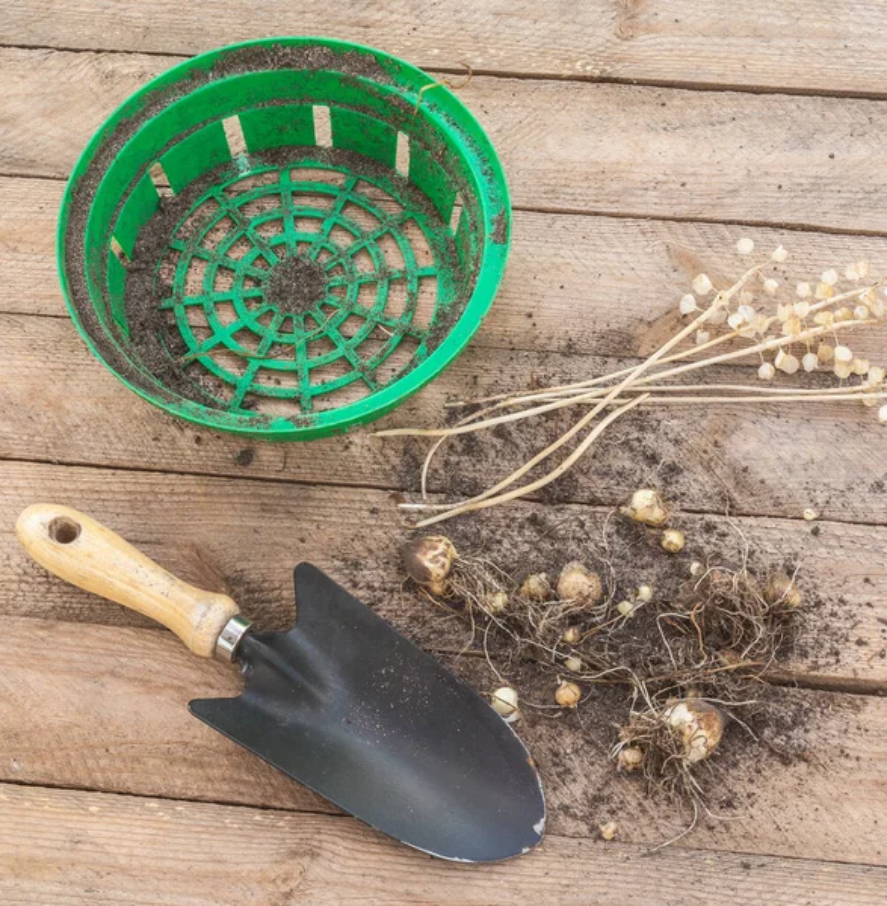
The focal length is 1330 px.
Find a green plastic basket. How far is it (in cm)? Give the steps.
Pixel: (284, 237)
Edge pixels: (62, 283), (506, 192)
Apparent size = √((506 − 62)² + (283 − 192)²) = 453 px
True size ≈ 22.8 cm
Distance = focal length × true size ÷ apparent size = 1330 × 22.8 ÷ 453 = 66.9 cm
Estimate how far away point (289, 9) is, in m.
0.71
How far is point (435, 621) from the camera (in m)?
0.65
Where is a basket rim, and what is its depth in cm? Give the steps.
Pixel: (451, 340)
Edge pixels: (65, 286), (509, 213)
Apparent size = √((509 − 65)² + (286 − 213)²) = 450 px
True size ≈ 20.5 cm
Distance = focal length × true size ÷ apparent size = 1330 × 20.5 ÷ 450 = 60.6 cm
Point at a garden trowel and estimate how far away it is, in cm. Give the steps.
Pixel: (330, 698)
Edge pixels: (26, 512), (538, 829)
Apparent size = √((538 − 26)² + (829 − 512)²) = 602 px
True size ≈ 28.2 cm
Distance = focal length × true size ÷ apparent size = 1330 × 28.2 ÷ 602 = 62.3 cm
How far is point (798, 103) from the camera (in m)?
0.71
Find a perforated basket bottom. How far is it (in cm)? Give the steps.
Pixel: (292, 284)
Edge pixels: (126, 317), (455, 254)
Apparent size = √((455 − 126)² + (317 − 254)²) = 335 px
True size ≈ 17.1 cm
Distance = focal length × true size ÷ apparent size = 1330 × 17.1 ÷ 335 = 67.9 cm
